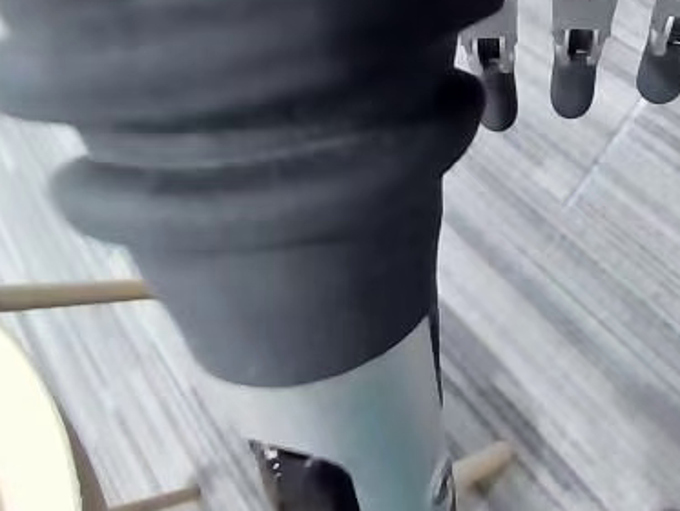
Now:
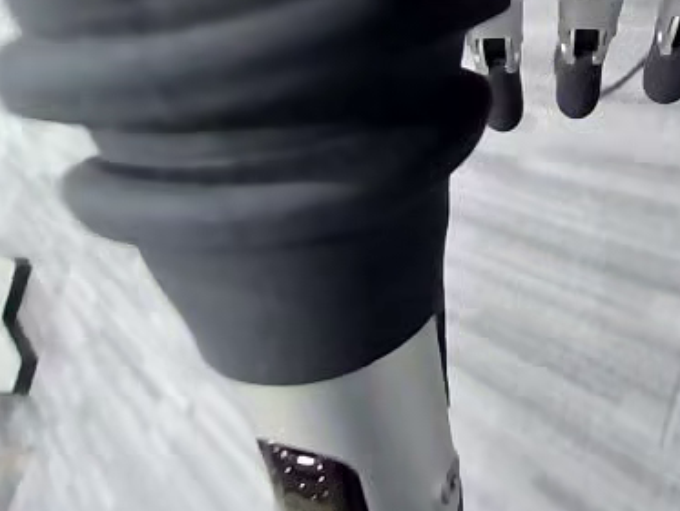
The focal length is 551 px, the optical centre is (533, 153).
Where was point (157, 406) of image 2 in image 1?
hidden
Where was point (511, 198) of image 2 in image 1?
out of view
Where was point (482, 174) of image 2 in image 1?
out of view
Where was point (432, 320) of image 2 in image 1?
on the gripper
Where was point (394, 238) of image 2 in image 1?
on the gripper
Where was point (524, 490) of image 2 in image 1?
hidden
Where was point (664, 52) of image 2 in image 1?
on the gripper
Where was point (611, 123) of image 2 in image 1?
out of view
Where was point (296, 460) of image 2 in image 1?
on the gripper
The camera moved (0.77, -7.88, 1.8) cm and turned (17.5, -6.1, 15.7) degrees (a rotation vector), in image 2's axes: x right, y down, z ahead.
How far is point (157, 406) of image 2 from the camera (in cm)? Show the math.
Match in image 1: hidden, so can't triangulate
Depth by eye ~ 119.9 cm
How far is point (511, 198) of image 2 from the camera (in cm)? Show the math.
Match in image 1: out of view, so can't triangulate
Depth by eye ~ 75.5 cm
